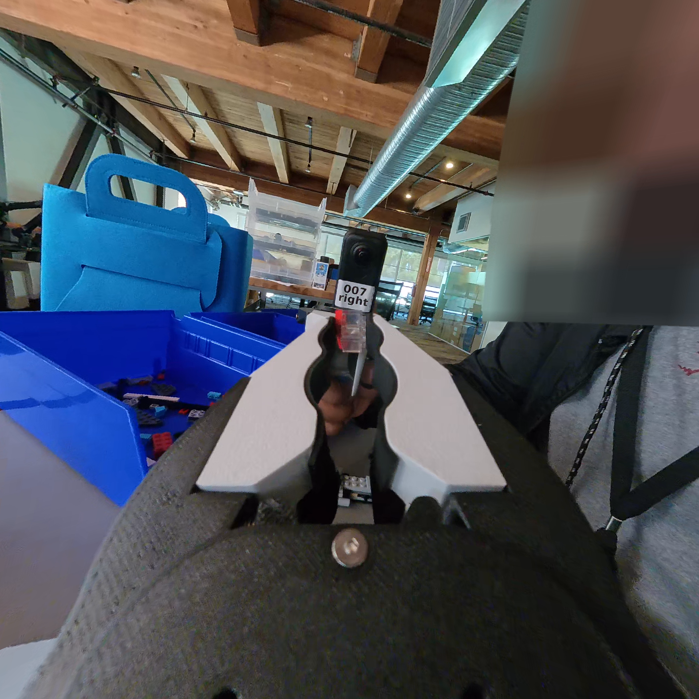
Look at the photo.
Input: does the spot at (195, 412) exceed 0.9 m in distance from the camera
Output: no
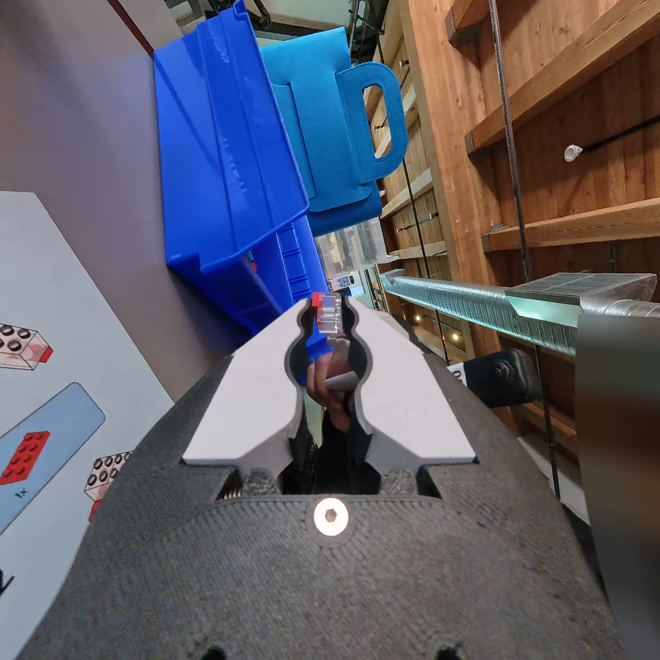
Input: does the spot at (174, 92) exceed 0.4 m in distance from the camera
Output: no
